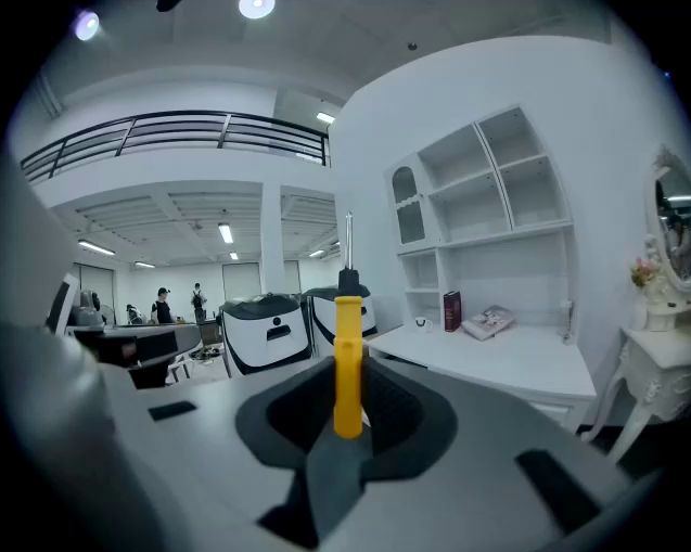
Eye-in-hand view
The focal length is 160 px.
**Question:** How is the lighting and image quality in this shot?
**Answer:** The room is lit by ceiling lights with a cool tint, and the wide-angle view is strongly curved with dark corners.

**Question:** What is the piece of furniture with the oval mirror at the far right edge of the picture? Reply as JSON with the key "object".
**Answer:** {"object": "dressing table"}

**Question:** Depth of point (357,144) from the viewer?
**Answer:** 1.72 m

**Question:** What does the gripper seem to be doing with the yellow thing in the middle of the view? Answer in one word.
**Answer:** Holding

